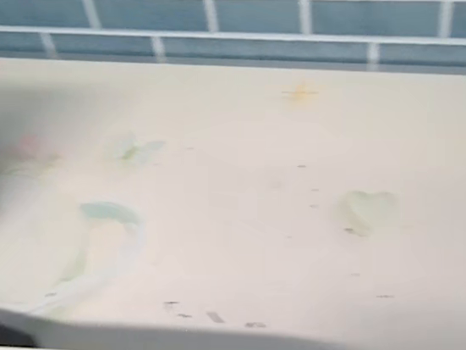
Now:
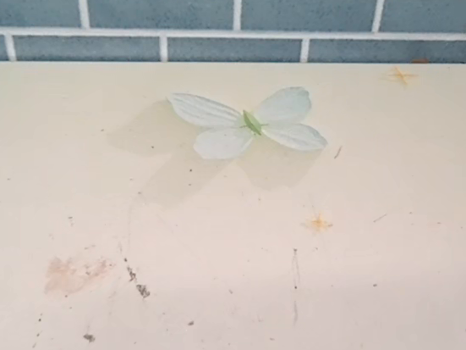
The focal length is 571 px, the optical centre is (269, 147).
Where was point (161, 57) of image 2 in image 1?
out of view
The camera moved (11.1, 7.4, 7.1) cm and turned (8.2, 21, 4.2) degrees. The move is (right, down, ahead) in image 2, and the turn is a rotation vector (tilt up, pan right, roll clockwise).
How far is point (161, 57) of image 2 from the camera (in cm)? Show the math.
Match in image 1: out of view, so can't triangulate
Depth ≈ 48.6 cm
